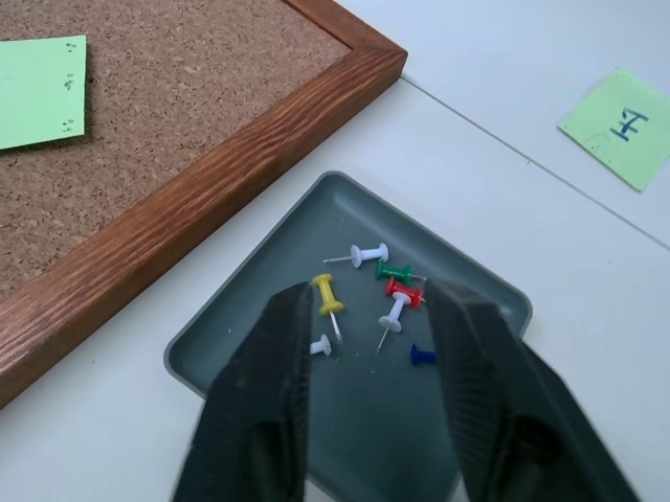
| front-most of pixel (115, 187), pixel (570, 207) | pixel (115, 187) |
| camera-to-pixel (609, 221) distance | 20.0 centimeters |
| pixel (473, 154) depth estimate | 20.0 centimeters |
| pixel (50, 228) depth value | 13.0 centimeters |
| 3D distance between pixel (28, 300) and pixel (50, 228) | 2.5 centimeters |
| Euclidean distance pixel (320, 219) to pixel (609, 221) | 14.5 centimeters |
